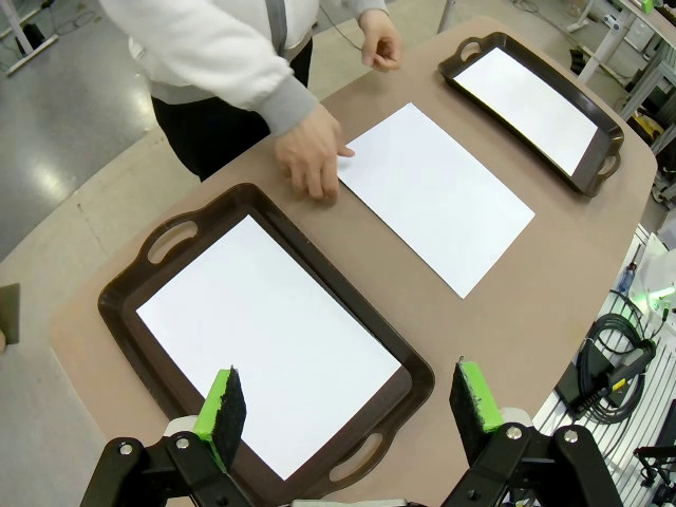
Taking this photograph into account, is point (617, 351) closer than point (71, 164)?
Yes

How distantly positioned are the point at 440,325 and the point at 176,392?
36.4 centimetres

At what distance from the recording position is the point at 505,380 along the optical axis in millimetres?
480

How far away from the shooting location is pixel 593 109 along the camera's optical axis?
67.6cm

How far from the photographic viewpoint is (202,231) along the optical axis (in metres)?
0.523

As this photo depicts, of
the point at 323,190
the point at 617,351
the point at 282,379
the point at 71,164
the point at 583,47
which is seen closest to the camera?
the point at 282,379

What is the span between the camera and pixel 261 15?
501mm

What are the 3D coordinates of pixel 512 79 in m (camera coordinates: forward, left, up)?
(0.700, -0.384, 0.382)

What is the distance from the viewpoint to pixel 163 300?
1.583 ft

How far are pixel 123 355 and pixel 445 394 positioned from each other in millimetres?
443

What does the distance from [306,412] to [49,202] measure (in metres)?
1.776

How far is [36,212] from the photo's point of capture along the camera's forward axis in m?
1.455

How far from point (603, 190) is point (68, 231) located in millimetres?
1937

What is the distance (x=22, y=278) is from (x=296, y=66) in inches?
62.91

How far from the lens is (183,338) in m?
0.466

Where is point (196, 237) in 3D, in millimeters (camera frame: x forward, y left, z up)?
(520, 198, 28)

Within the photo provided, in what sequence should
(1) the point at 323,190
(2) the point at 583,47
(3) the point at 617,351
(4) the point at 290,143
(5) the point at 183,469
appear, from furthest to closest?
1. (2) the point at 583,47
2. (3) the point at 617,351
3. (1) the point at 323,190
4. (4) the point at 290,143
5. (5) the point at 183,469

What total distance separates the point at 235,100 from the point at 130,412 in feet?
1.421

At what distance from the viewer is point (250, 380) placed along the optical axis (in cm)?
45.4

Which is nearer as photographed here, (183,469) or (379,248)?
(183,469)

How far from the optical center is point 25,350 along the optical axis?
48.62 inches

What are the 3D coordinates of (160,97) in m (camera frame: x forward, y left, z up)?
(0.617, 0.328, 0.297)

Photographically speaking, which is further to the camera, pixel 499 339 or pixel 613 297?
pixel 613 297
